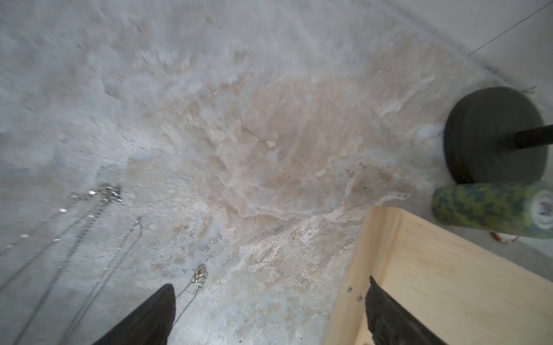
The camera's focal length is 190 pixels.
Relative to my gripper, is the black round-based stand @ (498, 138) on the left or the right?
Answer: right
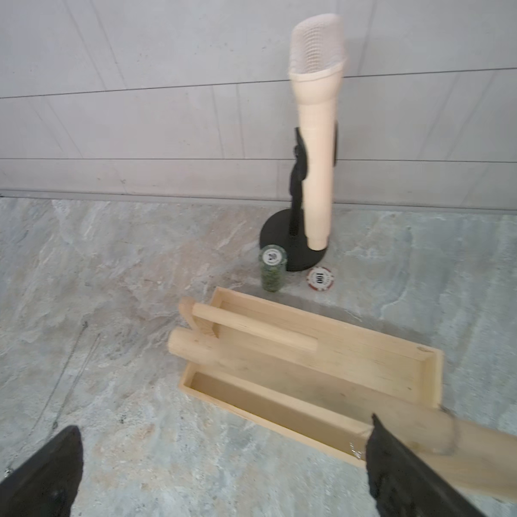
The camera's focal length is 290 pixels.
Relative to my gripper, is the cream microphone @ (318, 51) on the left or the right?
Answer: right
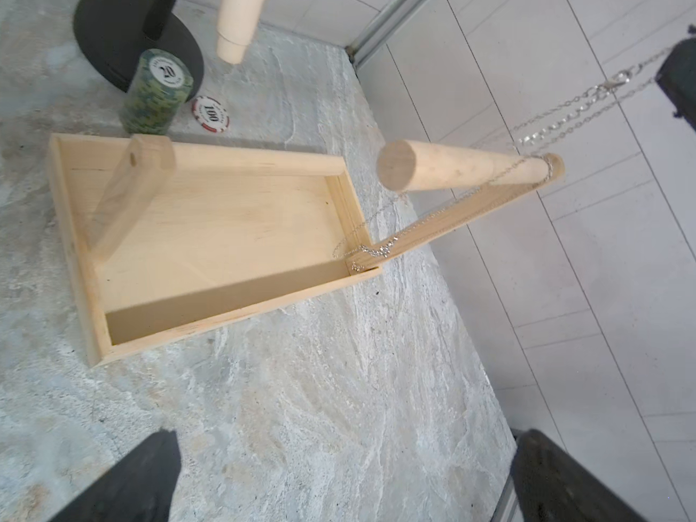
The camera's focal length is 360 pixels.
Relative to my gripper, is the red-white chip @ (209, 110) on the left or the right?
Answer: left
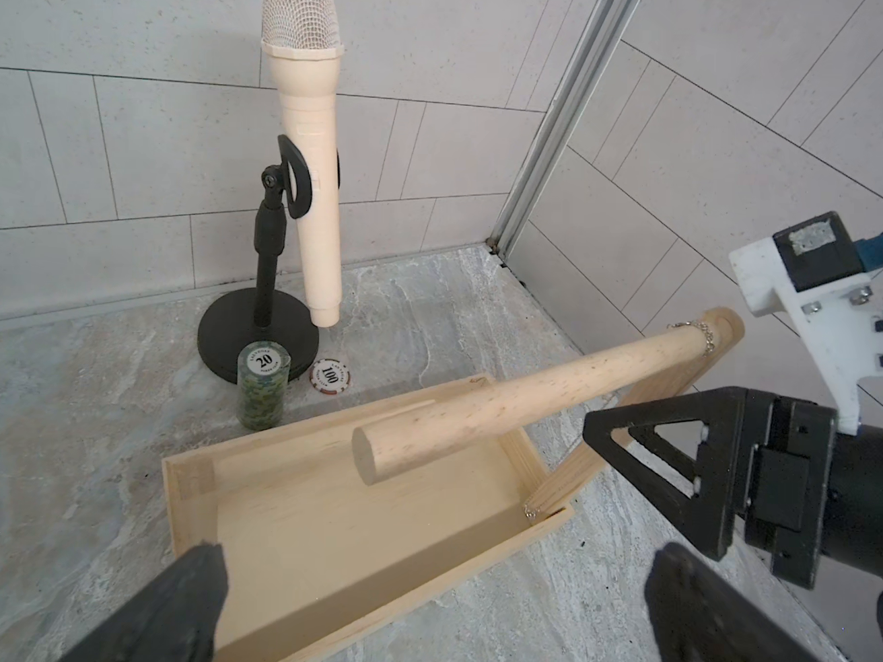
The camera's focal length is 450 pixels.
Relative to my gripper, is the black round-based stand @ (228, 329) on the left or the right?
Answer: left
